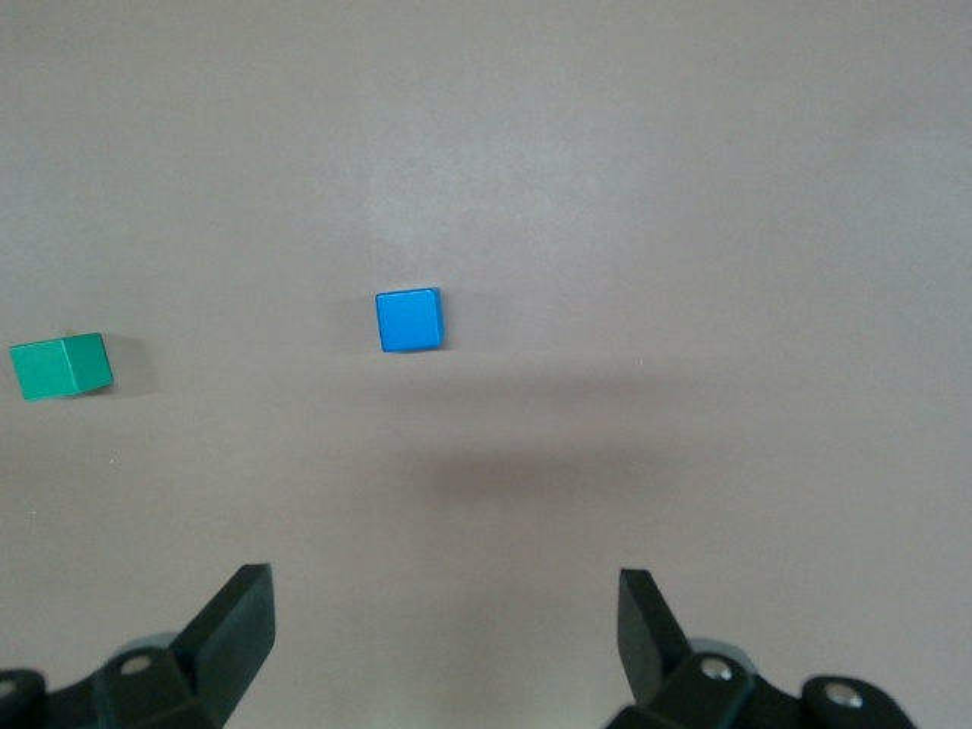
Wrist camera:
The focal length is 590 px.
(1) From the camera's view, which side of the green cube at x=55, y=368 should you push, right or left, to slide it away from the blue cube at x=410, y=315?
Solution: Right.
(2) If I tell a helper to swap the green cube at x=55, y=368 with the blue cube at x=410, y=315, in which direction would they carry the green cube at x=55, y=368 across the image, left or right?
Solution: Right.
